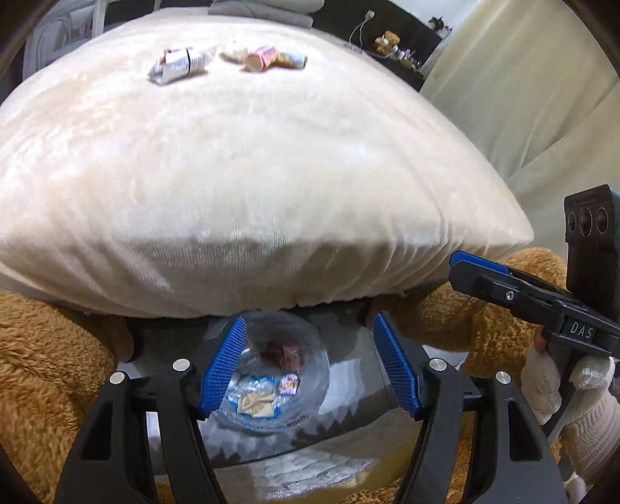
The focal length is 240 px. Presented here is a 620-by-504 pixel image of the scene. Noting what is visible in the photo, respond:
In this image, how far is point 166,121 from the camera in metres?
0.161

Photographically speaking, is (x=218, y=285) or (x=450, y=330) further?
(x=450, y=330)

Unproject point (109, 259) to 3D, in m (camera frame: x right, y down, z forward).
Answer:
(-0.143, 0.001, 0.125)

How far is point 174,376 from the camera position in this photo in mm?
65

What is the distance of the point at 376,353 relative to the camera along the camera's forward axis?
66.6 cm

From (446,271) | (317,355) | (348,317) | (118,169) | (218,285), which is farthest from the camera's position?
(348,317)

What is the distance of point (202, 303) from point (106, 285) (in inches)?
3.78

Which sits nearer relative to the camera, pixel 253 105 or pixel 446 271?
pixel 253 105

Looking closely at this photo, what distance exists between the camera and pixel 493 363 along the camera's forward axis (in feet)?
0.683

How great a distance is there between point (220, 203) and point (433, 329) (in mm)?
420

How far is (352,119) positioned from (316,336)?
0.396 metres

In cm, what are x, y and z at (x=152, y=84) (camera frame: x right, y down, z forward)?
(-18.4, -20.2, 17.4)

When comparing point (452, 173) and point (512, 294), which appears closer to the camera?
point (512, 294)

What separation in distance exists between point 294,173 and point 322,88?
19.0cm

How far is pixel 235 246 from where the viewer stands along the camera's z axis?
16.5 centimetres

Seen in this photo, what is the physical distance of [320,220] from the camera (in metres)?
0.190

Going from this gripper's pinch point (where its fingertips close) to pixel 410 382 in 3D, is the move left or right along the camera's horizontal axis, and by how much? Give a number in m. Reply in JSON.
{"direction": "right", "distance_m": 0.035}

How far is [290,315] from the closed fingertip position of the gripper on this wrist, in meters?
0.355

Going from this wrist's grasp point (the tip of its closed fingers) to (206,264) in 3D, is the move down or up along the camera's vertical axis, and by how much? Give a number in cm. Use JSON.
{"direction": "up", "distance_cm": 3.1}

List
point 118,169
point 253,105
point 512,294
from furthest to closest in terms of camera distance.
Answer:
point 253,105 → point 118,169 → point 512,294

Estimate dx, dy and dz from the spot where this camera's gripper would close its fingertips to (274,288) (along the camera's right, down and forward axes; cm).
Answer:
(-3.4, -0.7, 9.0)

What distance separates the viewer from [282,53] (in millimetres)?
276

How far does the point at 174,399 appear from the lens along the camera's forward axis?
5.6 cm

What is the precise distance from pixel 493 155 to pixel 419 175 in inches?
52.82

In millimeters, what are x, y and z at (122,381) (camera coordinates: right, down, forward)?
(-68, 44, 57)

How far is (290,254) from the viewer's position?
189 millimetres

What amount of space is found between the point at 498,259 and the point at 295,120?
48.9 centimetres
